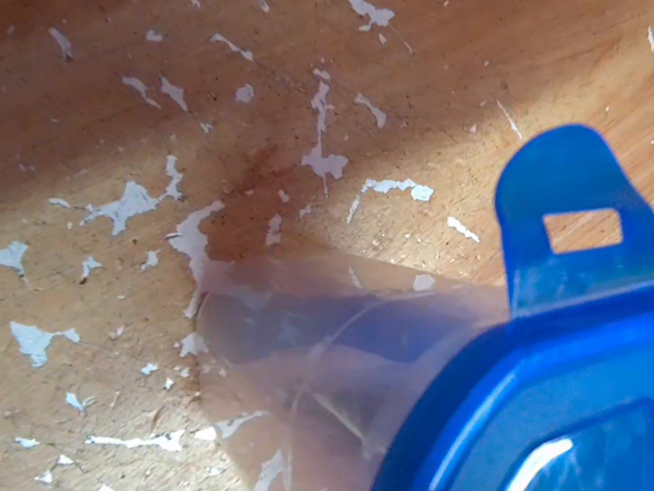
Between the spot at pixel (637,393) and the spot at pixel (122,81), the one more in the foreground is the spot at pixel (637,393).
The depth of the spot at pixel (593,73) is 26.7cm.
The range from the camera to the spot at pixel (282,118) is 21.4cm.
